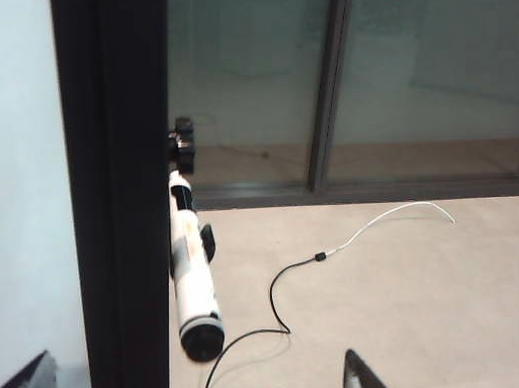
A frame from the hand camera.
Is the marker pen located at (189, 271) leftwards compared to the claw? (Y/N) Y
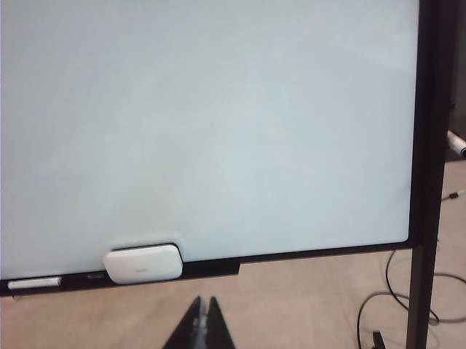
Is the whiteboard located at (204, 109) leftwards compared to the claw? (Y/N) Y
